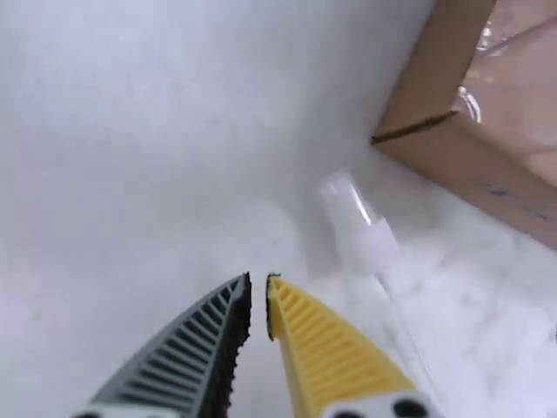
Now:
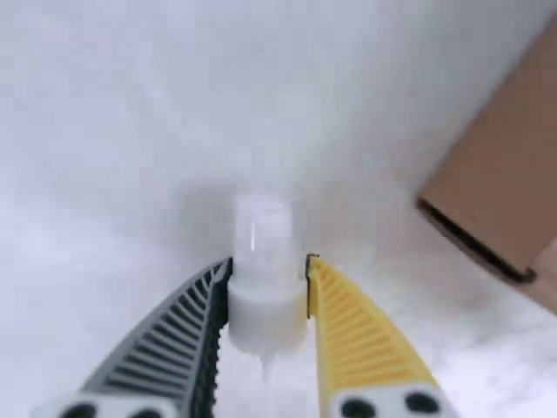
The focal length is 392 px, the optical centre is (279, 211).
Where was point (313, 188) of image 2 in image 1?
[312, 146]
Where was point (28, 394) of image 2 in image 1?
[70, 375]
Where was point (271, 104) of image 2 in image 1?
[273, 82]
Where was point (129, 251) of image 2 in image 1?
[170, 209]
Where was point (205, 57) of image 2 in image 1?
[224, 50]
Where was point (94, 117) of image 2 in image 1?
[143, 97]
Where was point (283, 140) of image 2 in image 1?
[285, 109]
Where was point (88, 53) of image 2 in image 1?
[139, 49]
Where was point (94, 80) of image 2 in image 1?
[144, 68]
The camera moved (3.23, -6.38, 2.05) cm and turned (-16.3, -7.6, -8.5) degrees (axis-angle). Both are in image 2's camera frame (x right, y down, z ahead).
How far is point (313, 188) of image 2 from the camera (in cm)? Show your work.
In image 1: (312, 146)
Lens distortion: small
With the camera's turn undone = (312, 146) rotated by (16.3, 7.6, 8.5) degrees = (391, 30)
Parallax in y = 30 - 188 = -158 px
Pixels from centre = 30 - 211 = -181 px
Depth = (focal length * move down - pixels from centre * move ahead) / parallax = (392 * (-6.38) - (-181) * 2.05) / (-158) = (-2500.96 - (-371.05)) / (-158) = -2129.91 / (-158) = 13.5 cm
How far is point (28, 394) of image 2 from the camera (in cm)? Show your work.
In image 1: (70, 375)
Lens distortion: small
With the camera's turn undone = (70, 375) rotated by (16.3, 7.6, 8.5) degrees = (132, 225)
Parallax in y = 225 - 394 = -169 px
Pixels from centre = 225 - 211 = 14 px
Depth = (focal length * move down - pixels from centre * move ahead) / parallax = (392 * (-6.38) - 14 * 2.05) / (-169) = (-2500.96 - 28.7) / (-169) = -2529.66 / (-169) = 15.0 cm
